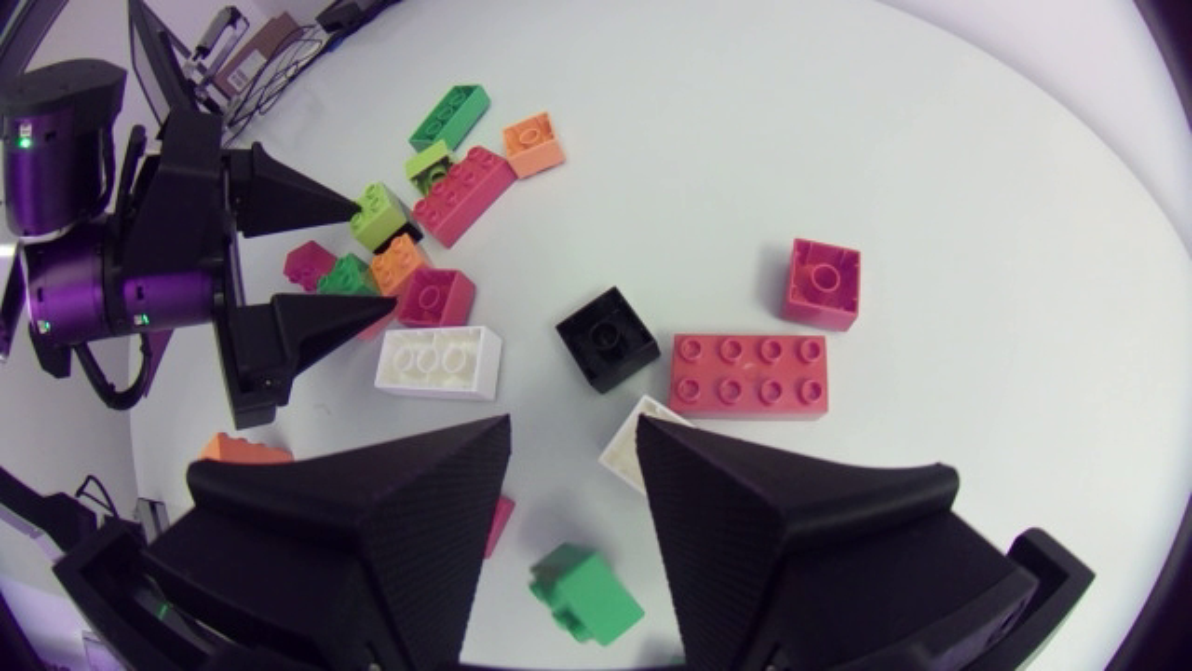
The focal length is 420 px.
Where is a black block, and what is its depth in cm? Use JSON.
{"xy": [606, 336], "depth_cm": 18.0}
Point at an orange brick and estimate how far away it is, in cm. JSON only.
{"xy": [531, 142], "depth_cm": 23.8}
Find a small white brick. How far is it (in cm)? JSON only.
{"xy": [440, 362], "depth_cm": 19.5}
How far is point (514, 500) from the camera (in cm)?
17.8
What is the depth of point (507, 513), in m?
0.173
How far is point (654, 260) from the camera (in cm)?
20.6
